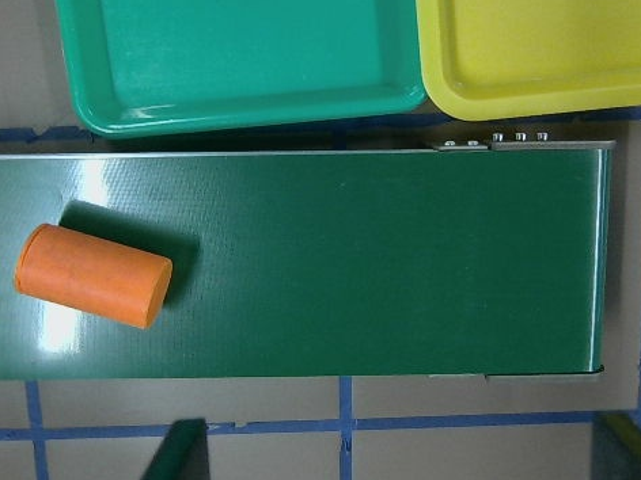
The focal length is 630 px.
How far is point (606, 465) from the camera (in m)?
0.136
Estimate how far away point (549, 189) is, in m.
0.398
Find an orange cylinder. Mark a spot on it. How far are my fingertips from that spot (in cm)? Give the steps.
Where the fingertips would meet: at (395, 429), depth: about 16.0 cm
Orange cylinder: at (79, 270), depth: about 38.7 cm
Ahead = object depth - fingertip depth = 38.7 - 16.0 = 22.7 cm
Right of the fingertips: about -17.7 cm
Down from the fingertips: about -1.6 cm
Total distance = sqrt(ahead^2 + right^2 + down^2) = sqrt(22.7^2 + (-17.7)^2 + (-1.6)^2) = 28.8 cm
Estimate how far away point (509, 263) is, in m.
0.406
